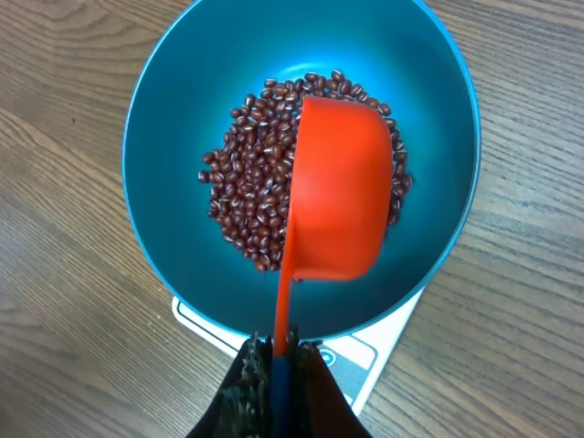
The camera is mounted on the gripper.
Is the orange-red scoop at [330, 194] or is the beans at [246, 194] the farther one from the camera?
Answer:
beans
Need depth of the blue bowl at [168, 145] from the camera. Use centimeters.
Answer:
22.1
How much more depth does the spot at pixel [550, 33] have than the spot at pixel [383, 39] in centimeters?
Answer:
3.7
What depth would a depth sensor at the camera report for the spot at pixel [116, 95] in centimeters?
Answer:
33.4
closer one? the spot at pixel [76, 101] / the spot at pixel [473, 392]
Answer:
spot at pixel [473, 392]
